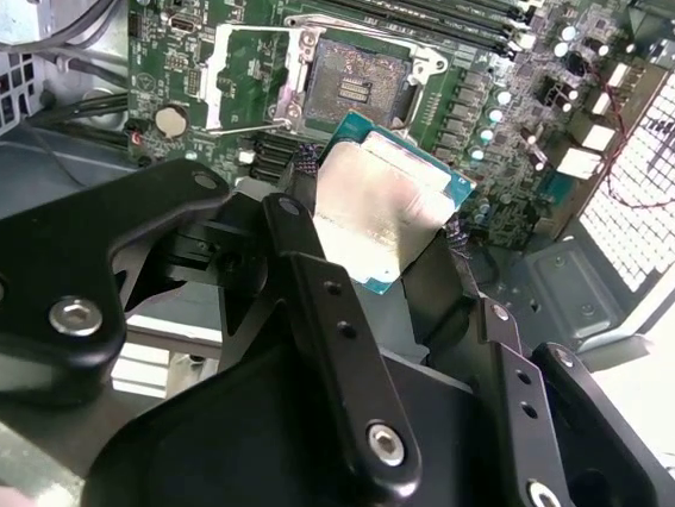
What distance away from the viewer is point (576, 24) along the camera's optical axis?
275 millimetres

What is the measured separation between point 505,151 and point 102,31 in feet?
0.880

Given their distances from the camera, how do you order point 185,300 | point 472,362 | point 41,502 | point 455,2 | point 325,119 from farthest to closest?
point 325,119, point 455,2, point 185,300, point 472,362, point 41,502

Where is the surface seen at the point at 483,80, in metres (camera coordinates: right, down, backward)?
(0.092, -0.109, -0.296)

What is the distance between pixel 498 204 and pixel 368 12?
0.164 m

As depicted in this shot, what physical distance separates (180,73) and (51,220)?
0.255m

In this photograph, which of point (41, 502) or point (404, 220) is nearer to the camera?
point (41, 502)

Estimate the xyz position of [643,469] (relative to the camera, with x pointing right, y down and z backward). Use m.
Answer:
(0.055, 0.039, -0.085)

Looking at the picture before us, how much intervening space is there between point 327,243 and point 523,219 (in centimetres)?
25.0

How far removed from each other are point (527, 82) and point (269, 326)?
0.273m

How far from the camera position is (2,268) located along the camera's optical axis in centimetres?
6.2

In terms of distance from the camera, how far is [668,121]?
253mm

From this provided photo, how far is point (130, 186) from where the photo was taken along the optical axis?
0.293 ft

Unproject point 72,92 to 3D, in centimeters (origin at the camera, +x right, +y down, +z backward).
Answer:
(-18.4, -11.2, -32.2)

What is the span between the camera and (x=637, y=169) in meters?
0.268

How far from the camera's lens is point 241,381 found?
69mm

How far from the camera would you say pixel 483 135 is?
0.309 meters

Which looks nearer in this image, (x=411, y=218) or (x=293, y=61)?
(x=411, y=218)

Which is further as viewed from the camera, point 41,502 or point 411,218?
point 411,218

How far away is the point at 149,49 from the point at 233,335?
9.98 inches

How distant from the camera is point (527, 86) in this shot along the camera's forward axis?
297 mm

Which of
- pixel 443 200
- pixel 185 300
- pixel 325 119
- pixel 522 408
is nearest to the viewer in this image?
pixel 522 408

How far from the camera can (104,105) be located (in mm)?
320
